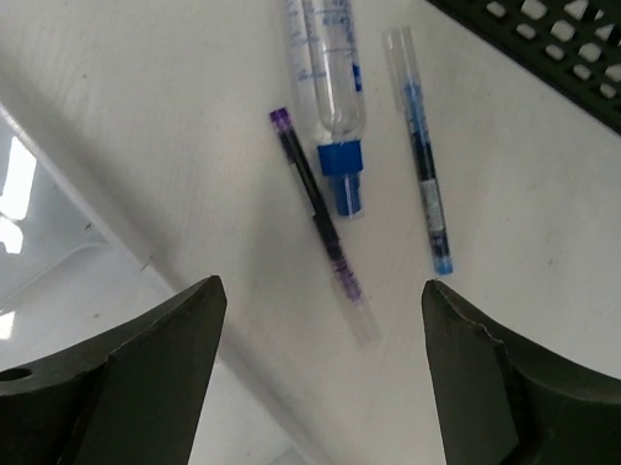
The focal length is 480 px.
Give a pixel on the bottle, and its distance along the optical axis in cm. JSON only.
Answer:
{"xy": [324, 51], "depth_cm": 23.4}

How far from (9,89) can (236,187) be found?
107mm

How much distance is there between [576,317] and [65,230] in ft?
1.032

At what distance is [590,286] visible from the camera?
0.314 meters

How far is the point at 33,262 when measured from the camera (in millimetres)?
238

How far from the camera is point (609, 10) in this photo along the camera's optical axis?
0.201 metres

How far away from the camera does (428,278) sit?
28.7 cm

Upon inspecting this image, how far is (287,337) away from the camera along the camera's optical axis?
0.895 ft

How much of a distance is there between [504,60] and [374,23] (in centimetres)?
8.4

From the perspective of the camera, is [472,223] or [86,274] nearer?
[86,274]

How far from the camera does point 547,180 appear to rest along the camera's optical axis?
296 millimetres

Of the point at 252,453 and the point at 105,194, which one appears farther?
the point at 252,453

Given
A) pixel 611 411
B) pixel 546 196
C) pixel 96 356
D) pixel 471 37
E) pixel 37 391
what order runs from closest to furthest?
pixel 611 411, pixel 37 391, pixel 96 356, pixel 471 37, pixel 546 196

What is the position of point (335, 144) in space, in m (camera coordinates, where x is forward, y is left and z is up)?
(0.240, -0.012, 0.044)

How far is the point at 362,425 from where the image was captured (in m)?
0.290

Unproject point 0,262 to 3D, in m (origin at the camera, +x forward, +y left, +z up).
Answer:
(0.234, 0.146, -0.014)

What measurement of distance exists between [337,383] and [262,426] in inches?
1.93

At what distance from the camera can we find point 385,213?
0.276m

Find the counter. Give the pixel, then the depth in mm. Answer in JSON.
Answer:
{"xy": [132, 83], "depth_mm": 239}
